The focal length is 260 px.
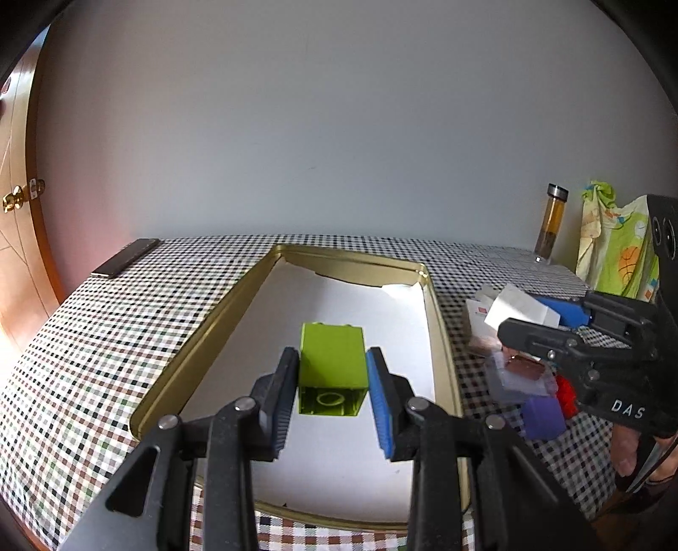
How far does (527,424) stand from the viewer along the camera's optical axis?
0.514 ft

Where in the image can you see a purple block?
(544, 417)

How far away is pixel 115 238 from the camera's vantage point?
474 mm

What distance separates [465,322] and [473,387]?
0.090 m

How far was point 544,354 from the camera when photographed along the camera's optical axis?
99 millimetres

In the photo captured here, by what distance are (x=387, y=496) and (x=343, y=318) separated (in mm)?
187

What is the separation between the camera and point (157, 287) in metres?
0.311

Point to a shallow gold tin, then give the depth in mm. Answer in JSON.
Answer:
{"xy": [443, 339], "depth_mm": 193}

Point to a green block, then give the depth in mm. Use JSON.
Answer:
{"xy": [333, 360], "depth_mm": 113}

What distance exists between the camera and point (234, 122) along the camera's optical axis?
395 mm

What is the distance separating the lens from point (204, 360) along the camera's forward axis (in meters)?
0.190

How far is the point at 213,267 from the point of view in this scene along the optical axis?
0.372 metres

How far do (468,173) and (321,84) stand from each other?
359 mm

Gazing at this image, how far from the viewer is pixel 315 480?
131 mm

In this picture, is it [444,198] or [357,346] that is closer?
[357,346]

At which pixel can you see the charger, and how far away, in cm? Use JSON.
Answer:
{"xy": [521, 311], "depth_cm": 12.2}

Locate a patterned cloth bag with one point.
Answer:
(614,250)

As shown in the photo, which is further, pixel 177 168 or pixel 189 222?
pixel 189 222

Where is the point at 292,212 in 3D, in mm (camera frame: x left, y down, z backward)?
(79, -154, -501)

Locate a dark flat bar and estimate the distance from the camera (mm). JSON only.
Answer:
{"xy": [125, 258], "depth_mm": 366}

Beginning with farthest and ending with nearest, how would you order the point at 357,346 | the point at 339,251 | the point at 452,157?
the point at 452,157
the point at 339,251
the point at 357,346

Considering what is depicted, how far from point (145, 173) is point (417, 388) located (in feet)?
2.046

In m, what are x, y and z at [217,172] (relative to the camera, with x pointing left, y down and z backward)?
(0.226, -0.233, -0.442)
